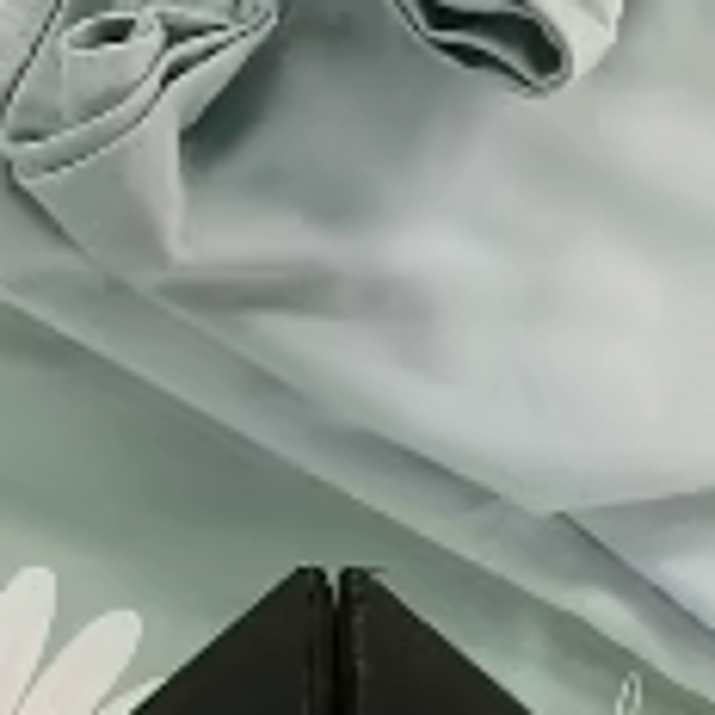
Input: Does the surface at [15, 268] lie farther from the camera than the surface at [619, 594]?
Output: No.
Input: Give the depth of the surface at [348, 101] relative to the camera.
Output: 348 millimeters.
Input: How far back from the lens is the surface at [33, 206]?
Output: 305 millimeters.
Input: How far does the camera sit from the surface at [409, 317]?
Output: 354 millimeters.
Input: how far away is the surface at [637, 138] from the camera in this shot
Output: 396 millimeters.
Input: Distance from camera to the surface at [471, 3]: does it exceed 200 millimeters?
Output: Yes.
